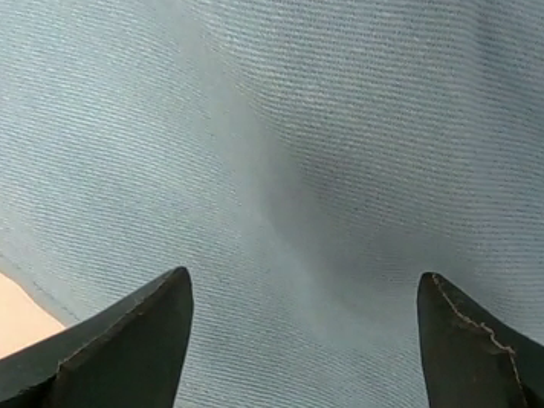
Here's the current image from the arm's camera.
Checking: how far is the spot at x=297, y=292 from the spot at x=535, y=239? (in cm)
Roughly 8.1 cm.
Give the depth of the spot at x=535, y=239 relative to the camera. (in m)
Roughly 0.167 m.
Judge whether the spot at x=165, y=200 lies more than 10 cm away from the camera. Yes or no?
Yes.
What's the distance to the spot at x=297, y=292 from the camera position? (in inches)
Roughly 8.1 in.
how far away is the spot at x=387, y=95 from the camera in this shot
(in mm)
Roughly 169 mm.
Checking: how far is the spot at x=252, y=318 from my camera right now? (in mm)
Roughly 219 mm.
